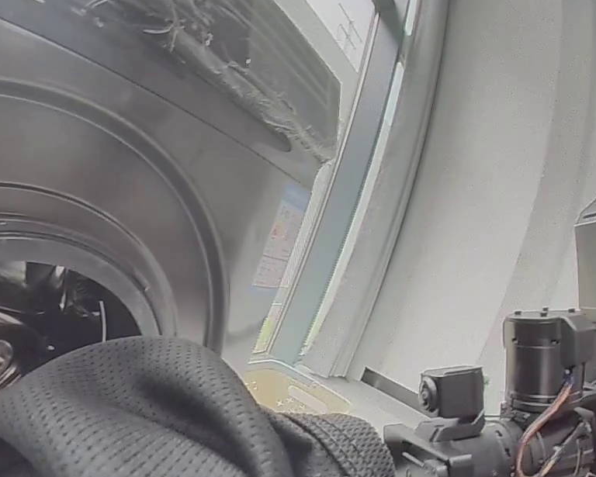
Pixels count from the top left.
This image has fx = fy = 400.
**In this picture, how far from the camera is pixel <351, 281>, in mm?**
2198mm

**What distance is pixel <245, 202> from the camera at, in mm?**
335mm

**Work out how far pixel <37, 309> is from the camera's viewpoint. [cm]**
49.4cm

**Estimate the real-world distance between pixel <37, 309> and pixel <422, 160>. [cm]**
230.2cm

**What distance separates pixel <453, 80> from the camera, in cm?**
246.3cm

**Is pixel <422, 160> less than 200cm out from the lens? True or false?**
false

